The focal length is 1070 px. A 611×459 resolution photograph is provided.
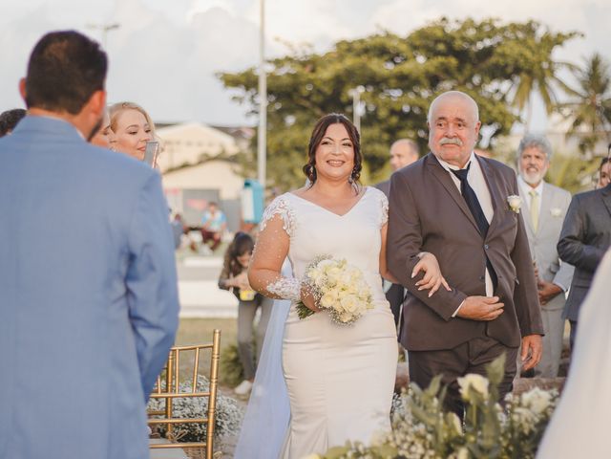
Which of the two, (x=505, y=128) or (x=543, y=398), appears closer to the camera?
(x=543, y=398)

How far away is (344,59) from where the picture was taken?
173 feet

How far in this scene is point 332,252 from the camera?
6168mm

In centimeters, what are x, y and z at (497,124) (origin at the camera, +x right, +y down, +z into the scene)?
(907, -493, 5028)

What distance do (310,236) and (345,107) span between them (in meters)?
47.7

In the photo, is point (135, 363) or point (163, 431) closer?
point (135, 363)

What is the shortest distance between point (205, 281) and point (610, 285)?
86.4ft

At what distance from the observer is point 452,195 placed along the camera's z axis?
19.3ft

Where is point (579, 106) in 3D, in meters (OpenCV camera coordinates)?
(17.06, -7.62, 66.25)

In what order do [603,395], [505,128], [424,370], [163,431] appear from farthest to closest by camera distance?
[505,128], [163,431], [424,370], [603,395]

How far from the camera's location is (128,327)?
3439 mm

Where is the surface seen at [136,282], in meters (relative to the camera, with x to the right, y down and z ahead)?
(-0.54, 0.17, 3.39)

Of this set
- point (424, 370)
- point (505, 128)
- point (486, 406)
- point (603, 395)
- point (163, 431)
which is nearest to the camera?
point (603, 395)

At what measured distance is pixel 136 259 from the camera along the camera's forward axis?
11.1 feet

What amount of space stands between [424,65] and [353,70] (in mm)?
3571

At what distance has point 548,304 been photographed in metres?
9.27

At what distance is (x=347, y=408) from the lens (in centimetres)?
608

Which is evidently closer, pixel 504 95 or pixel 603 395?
pixel 603 395

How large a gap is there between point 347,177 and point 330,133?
29cm

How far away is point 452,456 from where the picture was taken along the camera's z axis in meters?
3.16

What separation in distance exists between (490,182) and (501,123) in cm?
4487

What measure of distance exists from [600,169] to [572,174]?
18.9 m

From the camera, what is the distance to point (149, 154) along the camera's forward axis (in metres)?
5.50
